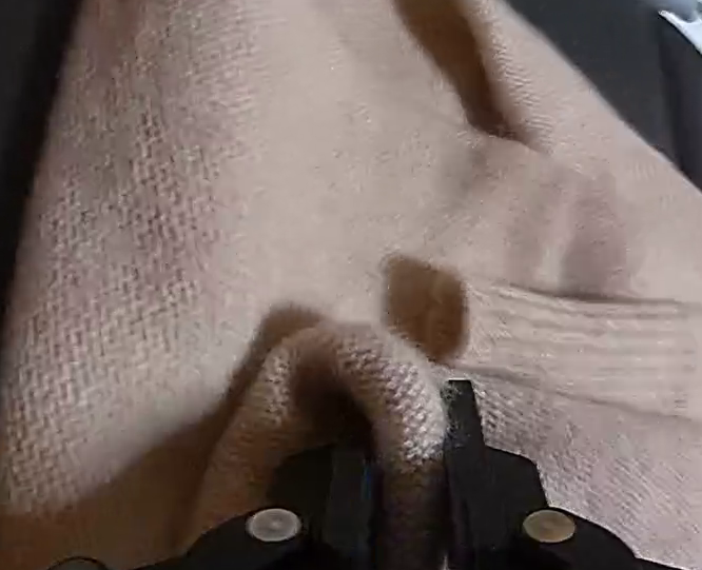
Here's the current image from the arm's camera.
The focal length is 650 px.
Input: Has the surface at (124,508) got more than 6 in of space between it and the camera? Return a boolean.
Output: False
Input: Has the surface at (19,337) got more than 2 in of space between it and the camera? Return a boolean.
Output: True
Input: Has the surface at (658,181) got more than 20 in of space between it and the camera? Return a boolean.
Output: False
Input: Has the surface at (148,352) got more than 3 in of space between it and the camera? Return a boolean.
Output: True
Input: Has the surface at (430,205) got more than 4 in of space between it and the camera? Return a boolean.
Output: True
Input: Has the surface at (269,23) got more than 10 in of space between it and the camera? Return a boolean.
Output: False
